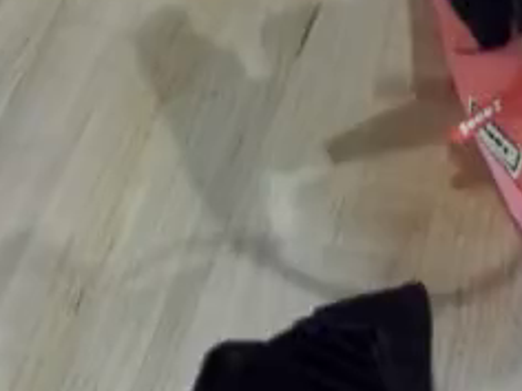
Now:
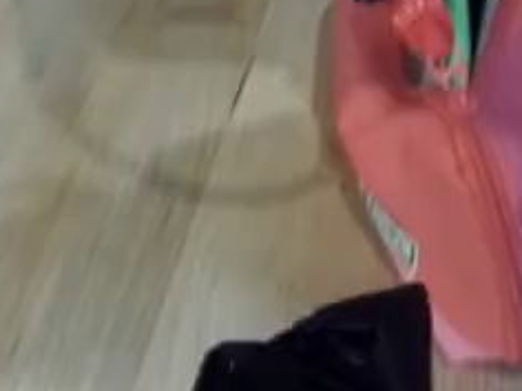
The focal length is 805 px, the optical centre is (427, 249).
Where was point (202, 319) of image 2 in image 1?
[264, 232]
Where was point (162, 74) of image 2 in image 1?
[241, 15]
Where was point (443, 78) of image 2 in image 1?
moved
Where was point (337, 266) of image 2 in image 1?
[383, 191]
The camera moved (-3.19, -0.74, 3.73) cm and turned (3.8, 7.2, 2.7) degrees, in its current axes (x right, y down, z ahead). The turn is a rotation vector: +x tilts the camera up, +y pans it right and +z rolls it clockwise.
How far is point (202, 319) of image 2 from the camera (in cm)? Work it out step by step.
Match in image 1: (264, 232)
Lens distortion: small
Corrected for the turn = (264, 232) rotated by (-3.8, -7.2, -2.7) degrees = (156, 296)
Parallax in x = 156 - 202 = -46 px
Pixels from centre = 156 - 427 = -271 px
Depth = (focal length * move right - pixels from centre * move ahead) / parallax = (805 * (-3.19) - (-271) * 3.73) / (-46) = (-2567.95 - (-1010.83)) / (-46) = -1557.12 / (-46) = 33.9 cm
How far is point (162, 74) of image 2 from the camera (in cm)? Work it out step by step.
Match in image 1: (241, 15)
Lens distortion: small
Corrected for the turn = (241, 15) rotated by (-3.8, -7.2, -2.7) degrees = (125, 76)
Parallax in x = 125 - 162 = -37 px
Pixels from centre = 125 - 427 = -302 px
Depth = (focal length * move right - pixels from centre * move ahead) / parallax = (805 * (-3.19) - (-302) * 3.73) / (-37) = (-2567.95 - (-1126.46)) / (-37) = -1441.49 / (-37) = 39.0 cm
